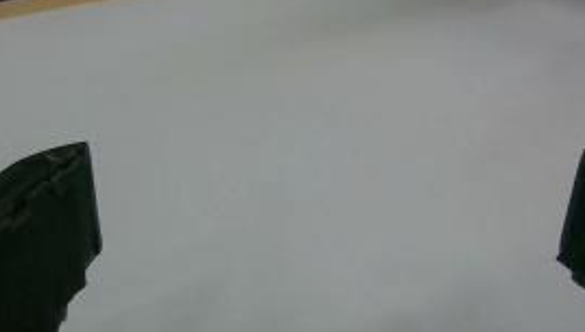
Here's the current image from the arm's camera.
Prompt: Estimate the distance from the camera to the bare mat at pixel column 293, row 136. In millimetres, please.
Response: 255

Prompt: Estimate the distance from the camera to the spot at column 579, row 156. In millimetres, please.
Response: 243

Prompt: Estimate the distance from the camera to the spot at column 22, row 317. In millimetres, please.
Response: 68

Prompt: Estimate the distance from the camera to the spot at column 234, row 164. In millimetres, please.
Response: 238

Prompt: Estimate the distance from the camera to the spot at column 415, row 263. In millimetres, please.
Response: 194

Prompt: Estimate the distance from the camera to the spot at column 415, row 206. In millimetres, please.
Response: 217

